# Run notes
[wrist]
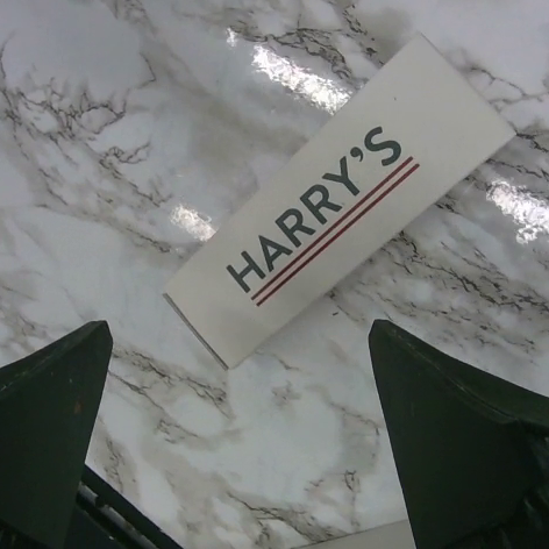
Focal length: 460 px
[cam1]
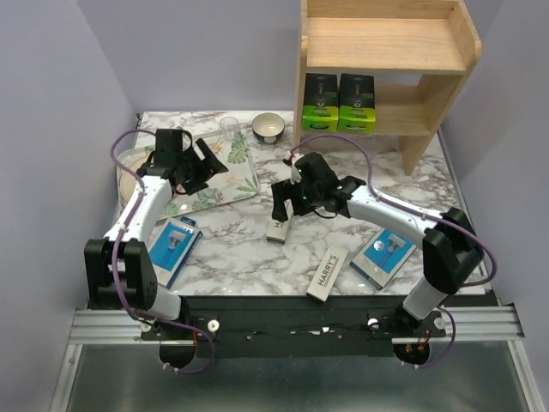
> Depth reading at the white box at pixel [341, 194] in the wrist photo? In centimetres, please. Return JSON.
{"answer_cm": 19.8}
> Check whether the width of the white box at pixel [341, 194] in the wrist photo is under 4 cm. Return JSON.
{"answer": false}
